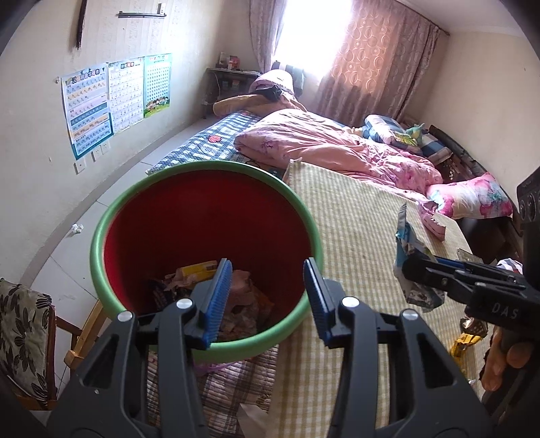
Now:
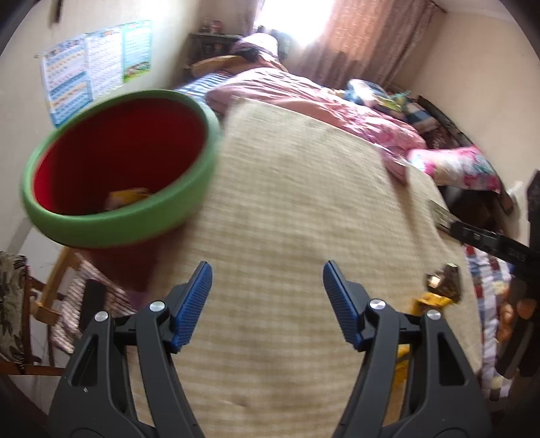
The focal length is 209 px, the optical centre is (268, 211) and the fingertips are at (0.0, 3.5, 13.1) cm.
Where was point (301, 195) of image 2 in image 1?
[373, 271]
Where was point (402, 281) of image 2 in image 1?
[445, 328]
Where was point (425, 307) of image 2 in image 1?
[462, 347]
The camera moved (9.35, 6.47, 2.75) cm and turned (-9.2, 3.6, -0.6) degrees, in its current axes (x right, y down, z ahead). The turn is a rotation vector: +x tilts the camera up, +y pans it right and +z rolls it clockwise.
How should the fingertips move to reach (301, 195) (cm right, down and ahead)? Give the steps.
Same point in image 1: (373, 271)
Lens distortion: too large to triangulate
Estimated depth: about 25.7 cm
Right of the camera = (x - centre x) * depth / focal length = (301 - 268) * 25.7 / 209 = 4.1 cm
Down from the camera = (y - centre y) * depth / focal length = (195 - 211) * 25.7 / 209 = -2.0 cm
From the fingertips = (right, down, depth) - fingertips = (4.1, -2.0, 25.7) - (0.0, 3.5, 13.1) = (4.1, -5.5, 12.6) cm
Between the fingers? no
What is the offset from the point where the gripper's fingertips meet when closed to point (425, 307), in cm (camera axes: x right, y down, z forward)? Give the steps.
Same point in image 1: (462, 347)
Lens distortion: too large to triangulate
Estimated depth: about 16.9 cm
Right of the camera: about 18.1 cm
Down from the camera: about 11.1 cm
From the fingertips = (right, down, depth) - fingertips = (18.1, 11.1, 16.9) - (0.0, 3.5, 13.1) = (18.1, 7.6, 3.8) cm
Between the fingers? no
